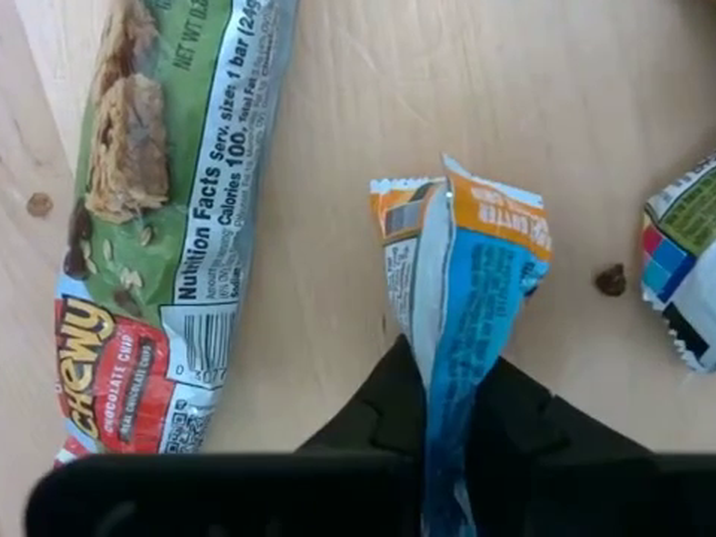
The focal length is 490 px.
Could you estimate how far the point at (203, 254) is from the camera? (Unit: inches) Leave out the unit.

3.9

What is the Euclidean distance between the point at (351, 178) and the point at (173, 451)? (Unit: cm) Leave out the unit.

7.2

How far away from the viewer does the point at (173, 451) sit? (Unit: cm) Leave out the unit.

11.0

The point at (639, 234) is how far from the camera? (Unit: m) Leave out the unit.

0.096

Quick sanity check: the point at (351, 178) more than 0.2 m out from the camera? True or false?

false

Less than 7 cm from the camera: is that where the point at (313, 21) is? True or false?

false

